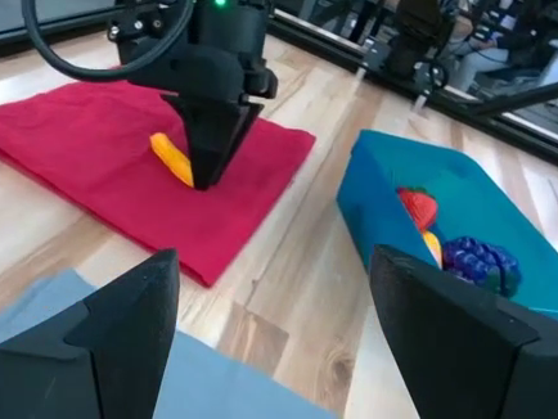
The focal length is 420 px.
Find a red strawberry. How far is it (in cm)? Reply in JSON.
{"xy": [419, 205], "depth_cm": 36.5}
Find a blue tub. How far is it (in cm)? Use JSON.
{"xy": [426, 162], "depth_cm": 40.1}
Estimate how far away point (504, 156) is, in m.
0.63
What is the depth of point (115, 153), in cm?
34.1
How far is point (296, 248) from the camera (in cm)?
33.0
